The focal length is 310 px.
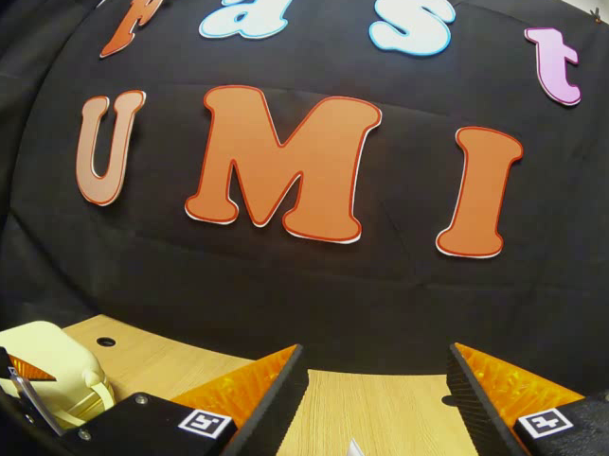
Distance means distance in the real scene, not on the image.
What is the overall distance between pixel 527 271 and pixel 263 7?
931 mm

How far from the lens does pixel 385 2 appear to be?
0.48 metres

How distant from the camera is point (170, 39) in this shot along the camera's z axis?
552 millimetres

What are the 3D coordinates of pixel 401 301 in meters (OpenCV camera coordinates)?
(0.192, 0.173, 0.582)

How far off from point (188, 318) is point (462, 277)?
2.054 ft

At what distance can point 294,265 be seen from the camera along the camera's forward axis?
58.9 centimetres

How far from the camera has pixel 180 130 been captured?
56.9cm

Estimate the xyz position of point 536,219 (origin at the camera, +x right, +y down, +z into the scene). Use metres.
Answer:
(0.496, -0.018, 0.516)

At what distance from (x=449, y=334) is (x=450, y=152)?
1.479ft

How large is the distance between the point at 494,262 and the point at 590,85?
24.49 inches

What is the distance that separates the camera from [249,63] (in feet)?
1.77

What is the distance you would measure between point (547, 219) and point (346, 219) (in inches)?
17.98

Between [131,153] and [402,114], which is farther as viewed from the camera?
[131,153]

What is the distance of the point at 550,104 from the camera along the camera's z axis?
468 millimetres

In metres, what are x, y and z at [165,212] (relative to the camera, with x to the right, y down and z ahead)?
(-0.301, -0.034, 0.601)

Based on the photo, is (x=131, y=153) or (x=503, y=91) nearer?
(x=503, y=91)

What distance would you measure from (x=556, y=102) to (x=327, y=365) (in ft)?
2.95

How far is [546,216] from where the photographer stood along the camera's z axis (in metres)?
0.51

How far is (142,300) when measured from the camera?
2.167 feet

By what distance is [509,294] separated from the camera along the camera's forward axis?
21.67 inches

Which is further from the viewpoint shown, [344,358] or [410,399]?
[344,358]
